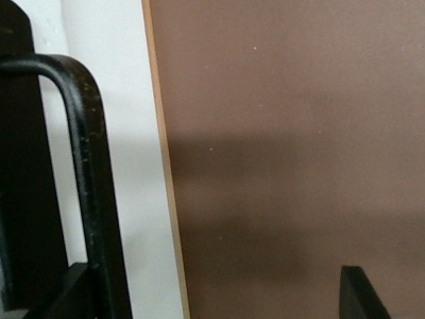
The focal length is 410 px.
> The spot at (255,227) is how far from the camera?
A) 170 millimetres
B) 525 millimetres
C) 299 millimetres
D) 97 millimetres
C
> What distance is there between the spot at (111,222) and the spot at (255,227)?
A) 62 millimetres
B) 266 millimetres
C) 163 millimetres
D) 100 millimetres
C
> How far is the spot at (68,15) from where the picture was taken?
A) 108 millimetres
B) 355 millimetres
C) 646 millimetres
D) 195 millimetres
D
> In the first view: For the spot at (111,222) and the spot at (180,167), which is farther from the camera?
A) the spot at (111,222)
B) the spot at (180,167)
B
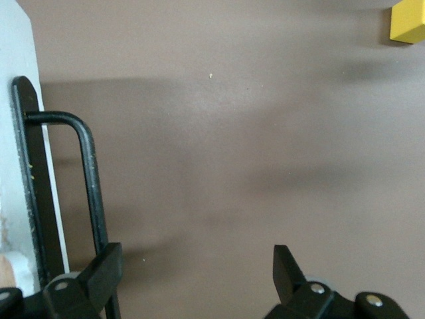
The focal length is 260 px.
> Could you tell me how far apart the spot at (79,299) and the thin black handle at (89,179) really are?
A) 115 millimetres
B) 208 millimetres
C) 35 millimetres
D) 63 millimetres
D
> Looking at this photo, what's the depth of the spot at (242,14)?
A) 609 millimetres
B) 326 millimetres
B
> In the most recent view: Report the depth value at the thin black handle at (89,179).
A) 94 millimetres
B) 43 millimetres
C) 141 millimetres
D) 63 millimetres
C
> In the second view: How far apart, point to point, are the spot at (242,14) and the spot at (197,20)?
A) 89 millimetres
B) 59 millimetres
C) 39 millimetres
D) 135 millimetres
B
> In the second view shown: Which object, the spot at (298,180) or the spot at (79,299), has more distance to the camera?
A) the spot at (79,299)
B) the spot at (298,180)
B
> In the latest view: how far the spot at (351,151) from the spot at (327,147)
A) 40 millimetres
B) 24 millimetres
A
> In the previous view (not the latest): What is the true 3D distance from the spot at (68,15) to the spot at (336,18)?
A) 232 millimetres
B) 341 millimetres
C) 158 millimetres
C
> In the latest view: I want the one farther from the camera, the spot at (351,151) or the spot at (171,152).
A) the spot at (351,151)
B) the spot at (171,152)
A
